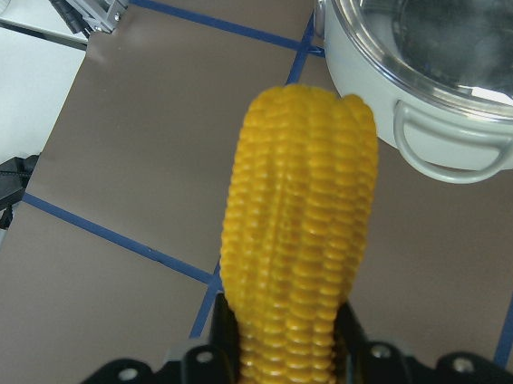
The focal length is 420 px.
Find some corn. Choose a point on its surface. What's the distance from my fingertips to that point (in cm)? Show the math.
Where the fingertips would meet: at (278, 318), depth ≈ 16.0 cm
Corn: at (304, 171), depth ≈ 13.4 cm
Ahead = object depth − fingertip depth = 13.4 − 16.0 = -2.6 cm
Right of the fingertips ≈ 0.6 cm
Down from the fingertips ≈ -5.7 cm
Straight-line distance = √(ahead² + right² + down²) = √((-2.6)² + 0.6² + (-5.7)²) = 6.3 cm
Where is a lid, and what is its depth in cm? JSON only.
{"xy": [441, 19], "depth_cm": 36.0}
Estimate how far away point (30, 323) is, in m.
0.428
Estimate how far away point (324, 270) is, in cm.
13.1
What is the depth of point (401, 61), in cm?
25.9
